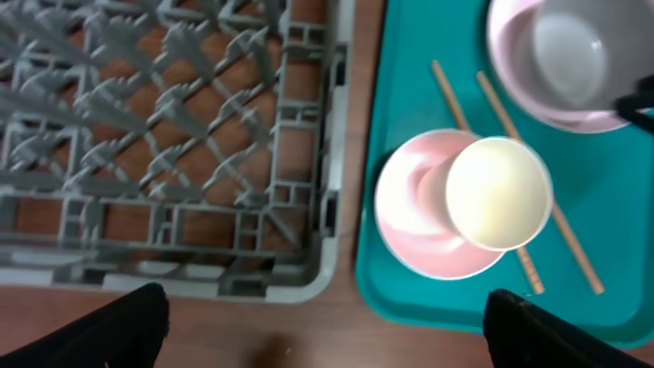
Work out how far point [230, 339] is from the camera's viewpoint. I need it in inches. 11.4 in.
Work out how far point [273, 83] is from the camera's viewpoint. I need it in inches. 11.7 in.
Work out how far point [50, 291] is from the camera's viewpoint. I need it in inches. 11.1 in.
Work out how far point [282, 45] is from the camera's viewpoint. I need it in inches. 11.9 in.
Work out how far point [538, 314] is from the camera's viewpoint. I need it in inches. 3.0 in.
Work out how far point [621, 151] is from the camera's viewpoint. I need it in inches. 12.9 in.
